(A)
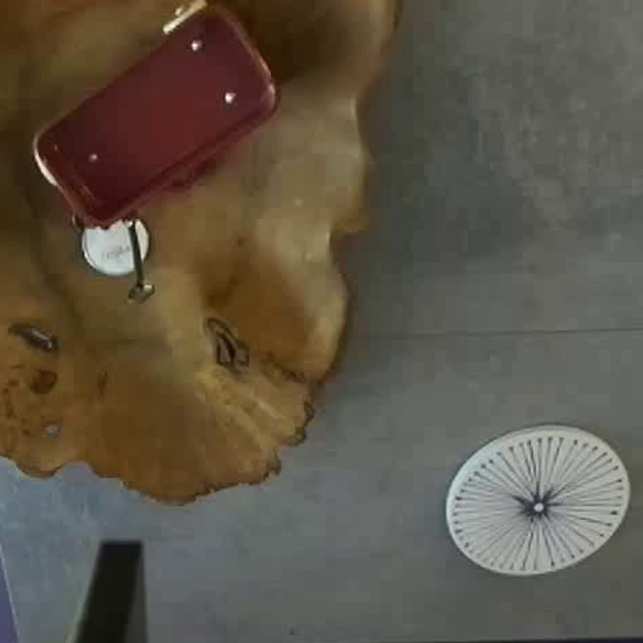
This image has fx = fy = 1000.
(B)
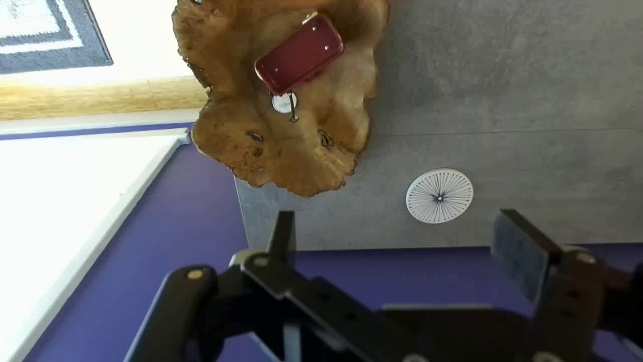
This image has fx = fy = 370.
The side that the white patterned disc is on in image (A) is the right.
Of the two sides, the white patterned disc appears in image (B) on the right.
